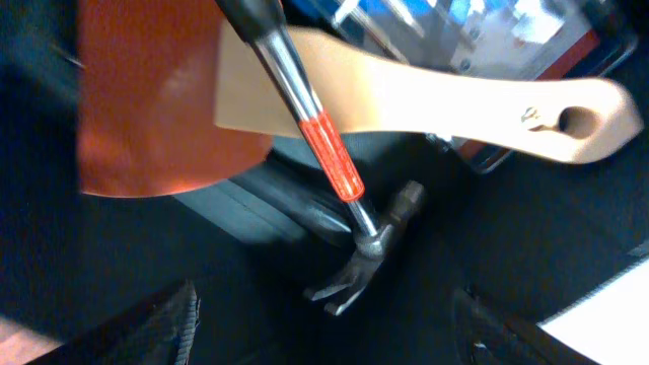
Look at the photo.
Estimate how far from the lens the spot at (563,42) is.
Approx. 5.0 inches.

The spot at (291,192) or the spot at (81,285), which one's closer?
The spot at (81,285).

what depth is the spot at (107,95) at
Approx. 4.4 inches.

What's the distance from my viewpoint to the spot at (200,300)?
Approx. 5.1 inches.

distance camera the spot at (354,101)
Approx. 4.1 inches.

